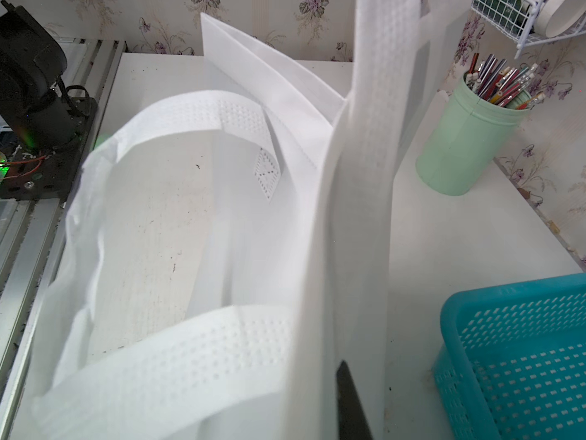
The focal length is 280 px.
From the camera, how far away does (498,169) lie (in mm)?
505

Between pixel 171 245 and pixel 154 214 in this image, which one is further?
pixel 154 214

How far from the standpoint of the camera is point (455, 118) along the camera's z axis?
379mm

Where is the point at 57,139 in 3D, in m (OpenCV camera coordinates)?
(-0.320, -0.104, 0.418)

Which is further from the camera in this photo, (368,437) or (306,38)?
(306,38)

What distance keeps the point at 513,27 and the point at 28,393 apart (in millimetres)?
647

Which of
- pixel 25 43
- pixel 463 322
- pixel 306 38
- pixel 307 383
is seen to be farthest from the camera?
pixel 306 38

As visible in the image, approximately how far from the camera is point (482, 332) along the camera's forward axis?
27.4cm

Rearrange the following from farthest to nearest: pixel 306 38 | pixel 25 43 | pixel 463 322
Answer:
1. pixel 306 38
2. pixel 25 43
3. pixel 463 322

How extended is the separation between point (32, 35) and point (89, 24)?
0.349 metres

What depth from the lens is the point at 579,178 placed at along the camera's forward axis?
418mm

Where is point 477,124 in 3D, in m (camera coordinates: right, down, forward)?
(0.257, -0.123, 0.360)

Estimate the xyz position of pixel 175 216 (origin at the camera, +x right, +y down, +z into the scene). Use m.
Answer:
(-0.154, -0.005, 0.391)

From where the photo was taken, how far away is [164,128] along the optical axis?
11.6 cm

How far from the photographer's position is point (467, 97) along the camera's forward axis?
356mm

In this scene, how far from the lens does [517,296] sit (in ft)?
0.790

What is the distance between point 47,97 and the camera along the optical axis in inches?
15.55

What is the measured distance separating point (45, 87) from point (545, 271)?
0.699 meters

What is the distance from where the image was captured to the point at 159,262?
352mm

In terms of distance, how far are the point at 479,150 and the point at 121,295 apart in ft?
1.633

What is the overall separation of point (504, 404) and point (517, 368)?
1.83 inches

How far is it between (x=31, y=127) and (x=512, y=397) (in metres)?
0.652

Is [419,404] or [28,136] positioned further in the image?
[28,136]
